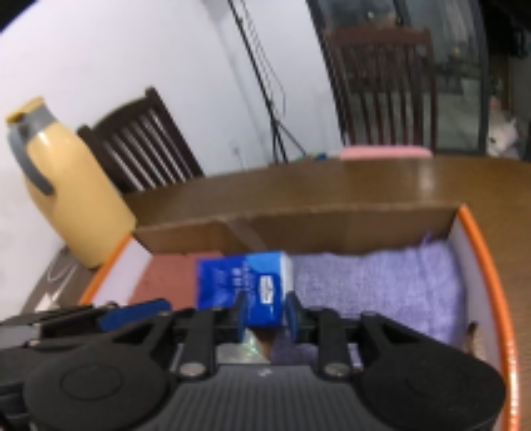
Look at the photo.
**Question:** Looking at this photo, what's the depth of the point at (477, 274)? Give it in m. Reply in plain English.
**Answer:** The range from the camera to the point at (477, 274) is 0.115 m.

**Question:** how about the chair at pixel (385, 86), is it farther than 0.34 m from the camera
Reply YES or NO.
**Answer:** YES

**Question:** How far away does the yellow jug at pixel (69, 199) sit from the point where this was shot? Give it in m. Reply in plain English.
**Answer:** The depth of the yellow jug at pixel (69, 199) is 0.272 m.

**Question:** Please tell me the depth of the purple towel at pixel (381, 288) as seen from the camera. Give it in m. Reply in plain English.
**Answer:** Measured from the camera, the purple towel at pixel (381, 288) is 0.149 m away.

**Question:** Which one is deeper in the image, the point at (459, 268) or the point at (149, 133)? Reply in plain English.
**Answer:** Of the pair the point at (149, 133) and the point at (459, 268), the one farther out is the point at (149, 133).

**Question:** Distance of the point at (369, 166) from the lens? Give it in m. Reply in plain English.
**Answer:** The camera is separated from the point at (369, 166) by 0.316 m.

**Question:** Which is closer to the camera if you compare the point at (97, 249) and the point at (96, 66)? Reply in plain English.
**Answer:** Of the point at (97, 249) and the point at (96, 66), the lower depth value goes to the point at (97, 249).

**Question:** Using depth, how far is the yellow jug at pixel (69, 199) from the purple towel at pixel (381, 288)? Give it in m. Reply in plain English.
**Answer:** From the yellow jug at pixel (69, 199) to the purple towel at pixel (381, 288) it is 0.395 m.

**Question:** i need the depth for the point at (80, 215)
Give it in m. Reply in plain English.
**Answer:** Along the camera's viewing axis, the point at (80, 215) is 0.293 m out.

